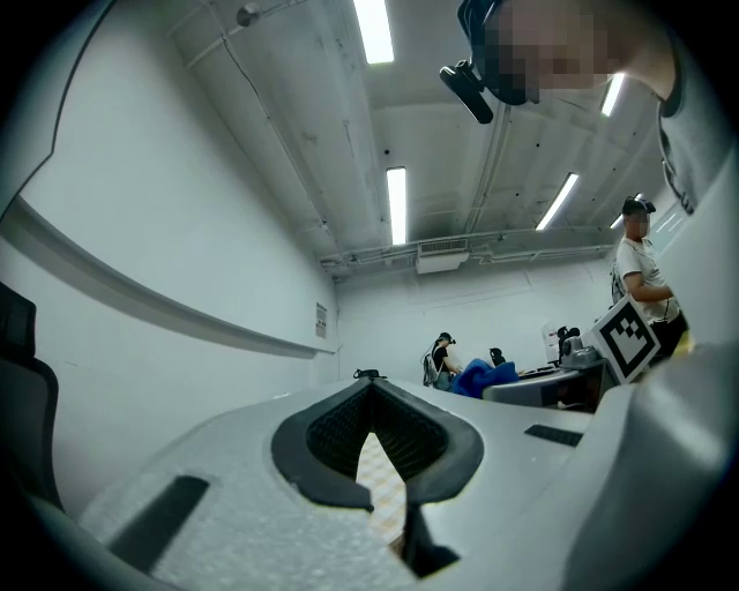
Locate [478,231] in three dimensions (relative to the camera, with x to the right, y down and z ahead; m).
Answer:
(2.282, -1.285, 3.204)

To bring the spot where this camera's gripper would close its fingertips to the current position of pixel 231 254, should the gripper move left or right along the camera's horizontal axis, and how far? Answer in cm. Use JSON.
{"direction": "left", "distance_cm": 112.7}

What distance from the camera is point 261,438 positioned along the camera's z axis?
0.046 metres

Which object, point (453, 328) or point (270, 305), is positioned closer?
point (270, 305)

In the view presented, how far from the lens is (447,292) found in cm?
327.2

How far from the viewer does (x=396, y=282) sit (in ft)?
11.398

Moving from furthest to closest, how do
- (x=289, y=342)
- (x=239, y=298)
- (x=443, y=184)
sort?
(x=443, y=184)
(x=289, y=342)
(x=239, y=298)

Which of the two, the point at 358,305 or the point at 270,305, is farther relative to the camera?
the point at 358,305

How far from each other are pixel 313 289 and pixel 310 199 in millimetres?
1332

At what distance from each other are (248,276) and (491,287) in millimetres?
4023

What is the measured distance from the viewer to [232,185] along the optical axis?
1136 millimetres

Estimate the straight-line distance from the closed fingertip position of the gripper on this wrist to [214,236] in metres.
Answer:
1.537

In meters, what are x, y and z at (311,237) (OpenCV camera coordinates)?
(-0.905, -0.842, 2.506)

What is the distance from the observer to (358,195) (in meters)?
2.116

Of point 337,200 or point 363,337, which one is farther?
point 363,337

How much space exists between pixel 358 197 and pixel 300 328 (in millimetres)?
1876

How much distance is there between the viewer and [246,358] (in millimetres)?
1335

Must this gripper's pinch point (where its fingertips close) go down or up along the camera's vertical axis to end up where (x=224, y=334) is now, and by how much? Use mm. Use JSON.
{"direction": "down", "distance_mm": 292}

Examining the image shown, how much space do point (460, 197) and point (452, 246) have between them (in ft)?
2.705

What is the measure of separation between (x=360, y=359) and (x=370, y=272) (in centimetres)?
174.7

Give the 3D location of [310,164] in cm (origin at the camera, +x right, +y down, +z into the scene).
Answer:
(-68.3, -144.8, 164.3)

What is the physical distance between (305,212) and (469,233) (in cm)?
265.8

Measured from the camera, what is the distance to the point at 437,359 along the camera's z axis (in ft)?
7.797

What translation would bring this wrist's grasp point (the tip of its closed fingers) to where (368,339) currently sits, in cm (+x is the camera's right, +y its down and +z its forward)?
(-3.7, 84.2, 305.5)

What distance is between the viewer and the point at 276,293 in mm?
1712

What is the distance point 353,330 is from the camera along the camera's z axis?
128.26 inches

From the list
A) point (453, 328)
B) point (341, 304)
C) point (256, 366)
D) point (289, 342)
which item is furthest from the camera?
point (341, 304)
